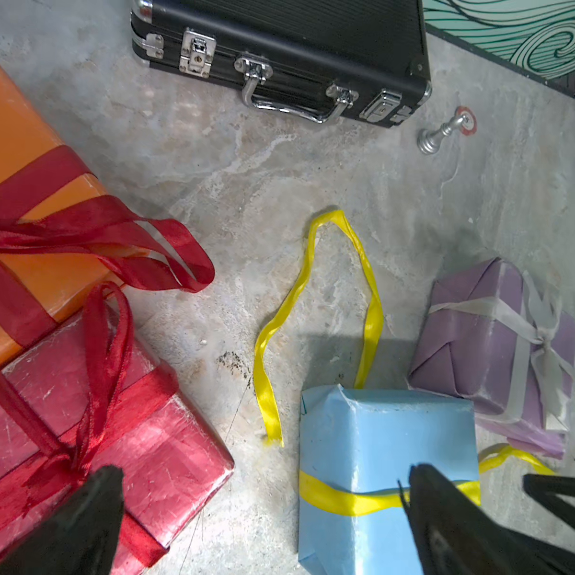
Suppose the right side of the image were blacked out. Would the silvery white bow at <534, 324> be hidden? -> Yes.
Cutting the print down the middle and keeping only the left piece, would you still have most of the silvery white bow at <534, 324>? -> No.
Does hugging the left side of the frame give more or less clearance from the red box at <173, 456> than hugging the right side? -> Less.
